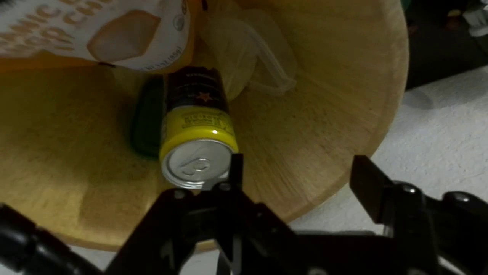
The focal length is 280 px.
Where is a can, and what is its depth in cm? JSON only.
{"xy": [199, 143], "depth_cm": 19.0}
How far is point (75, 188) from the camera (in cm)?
25.5
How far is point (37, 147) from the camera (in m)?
0.232
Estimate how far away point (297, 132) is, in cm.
27.9
